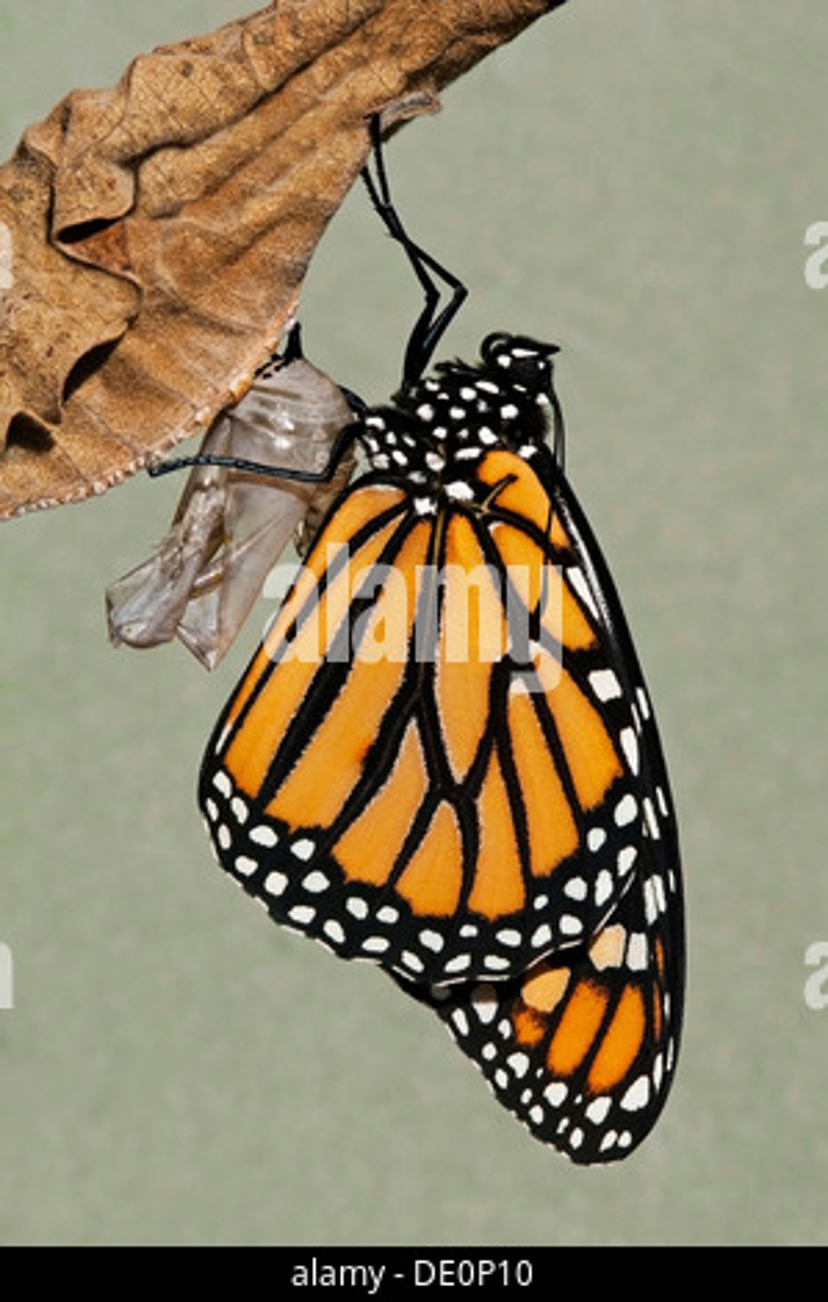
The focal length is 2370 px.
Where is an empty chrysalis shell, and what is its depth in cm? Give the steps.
Pixel: (236, 513)
Edge pixels: (150, 646), (325, 375)
Span in the image = √((325 − 150)² + (646 − 375)²) = 323 px
Real span ≈ 2.2 cm
Distance from the camera = focal length × real span ÷ span in the image = 2370 × 2.2 ÷ 323 = 16.1 cm
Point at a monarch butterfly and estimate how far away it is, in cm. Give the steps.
Pixel: (466, 749)
Edge pixels: (375, 134), (558, 1148)
Span in the image = √((558 − 375)² + (1148 − 134)²) = 1030 px
Real span ≈ 7.6 cm
Distance from the camera = focal length × real span ÷ span in the image = 2370 × 7.6 ÷ 1030 = 17.5 cm
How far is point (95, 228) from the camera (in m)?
0.144
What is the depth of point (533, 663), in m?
0.174
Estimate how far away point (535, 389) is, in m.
0.169
